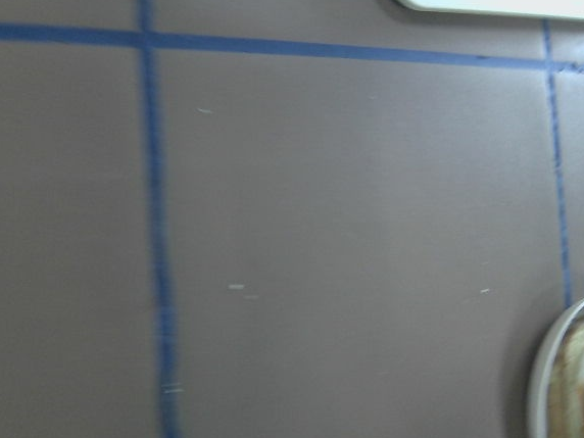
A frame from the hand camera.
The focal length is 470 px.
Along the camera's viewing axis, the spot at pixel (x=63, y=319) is 24.2 cm out.
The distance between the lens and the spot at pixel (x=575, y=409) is 38.4 cm.
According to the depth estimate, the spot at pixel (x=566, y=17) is 46.2 cm from the camera.
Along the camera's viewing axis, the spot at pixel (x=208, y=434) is 28.1 cm out.
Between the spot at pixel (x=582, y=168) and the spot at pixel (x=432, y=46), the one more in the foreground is the spot at pixel (x=432, y=46).
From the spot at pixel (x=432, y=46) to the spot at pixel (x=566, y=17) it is 19.1 cm.
